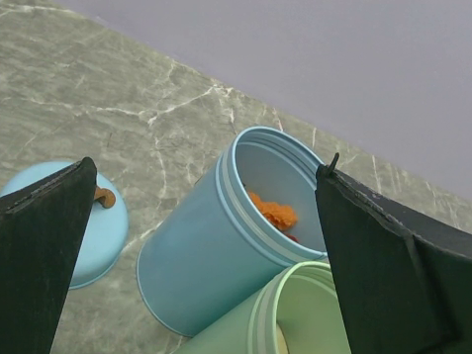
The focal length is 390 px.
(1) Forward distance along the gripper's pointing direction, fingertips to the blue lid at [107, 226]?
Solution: 57 mm.
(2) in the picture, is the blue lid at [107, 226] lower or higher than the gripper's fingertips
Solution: Lower.
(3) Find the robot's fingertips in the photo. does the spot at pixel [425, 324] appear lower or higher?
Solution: Lower.
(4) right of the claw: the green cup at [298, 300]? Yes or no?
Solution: Yes.
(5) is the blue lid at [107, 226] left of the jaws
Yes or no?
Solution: Yes.
